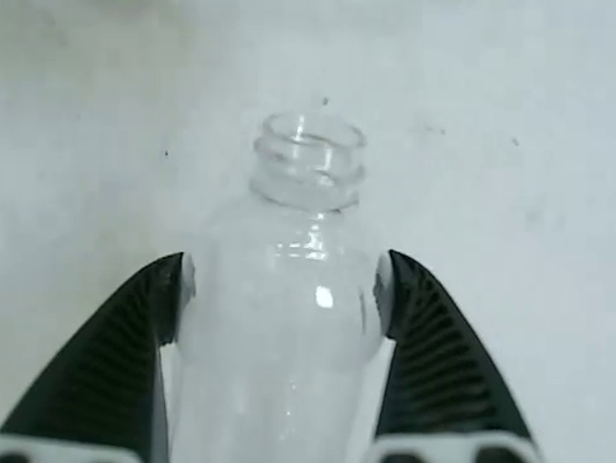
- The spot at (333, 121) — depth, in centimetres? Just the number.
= 19.3
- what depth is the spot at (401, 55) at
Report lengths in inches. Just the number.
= 7.4
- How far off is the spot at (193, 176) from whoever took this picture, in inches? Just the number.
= 7.6
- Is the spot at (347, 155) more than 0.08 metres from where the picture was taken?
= Yes
